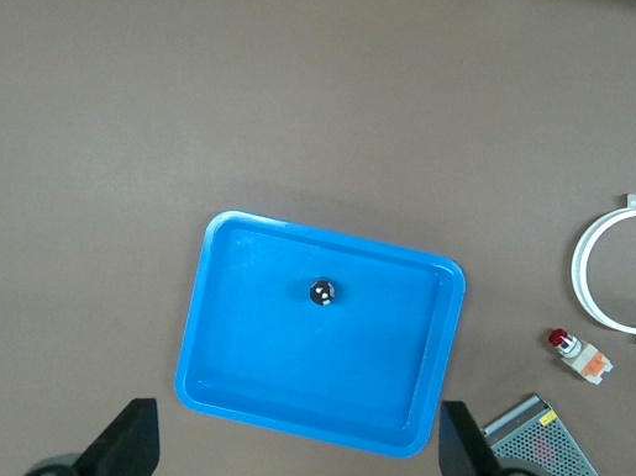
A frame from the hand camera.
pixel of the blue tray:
column 252, row 354
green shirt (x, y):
can't see any green shirt
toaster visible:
no
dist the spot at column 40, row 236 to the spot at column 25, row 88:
0.195 meters
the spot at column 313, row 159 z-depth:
0.626 meters
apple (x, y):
not in view
